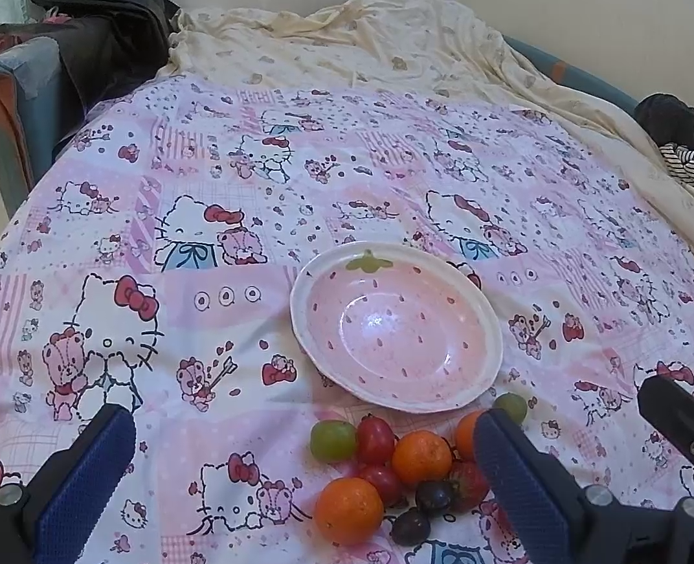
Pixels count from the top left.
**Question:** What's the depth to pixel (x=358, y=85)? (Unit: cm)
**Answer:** 92.6

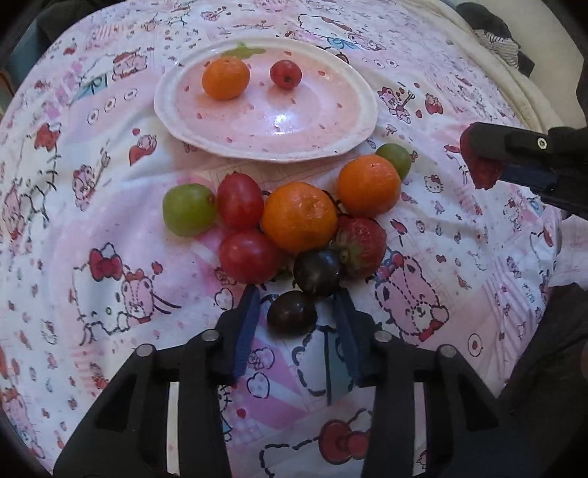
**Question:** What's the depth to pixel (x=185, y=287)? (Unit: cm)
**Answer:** 11.4

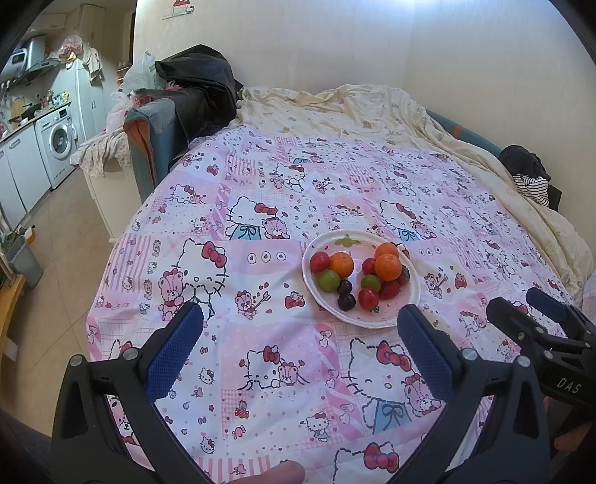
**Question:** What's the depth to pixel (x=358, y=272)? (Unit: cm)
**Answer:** 37.4

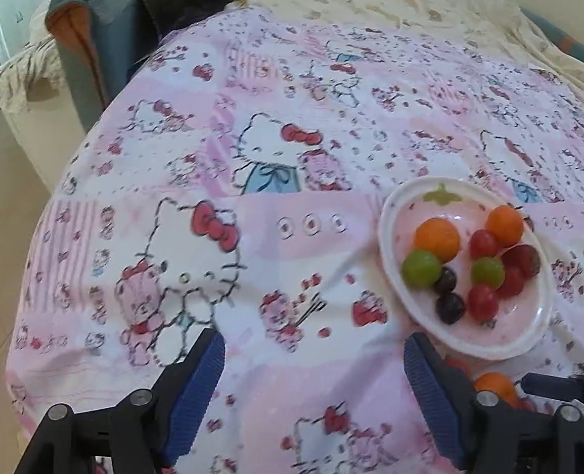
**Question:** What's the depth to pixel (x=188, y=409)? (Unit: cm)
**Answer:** 7.7

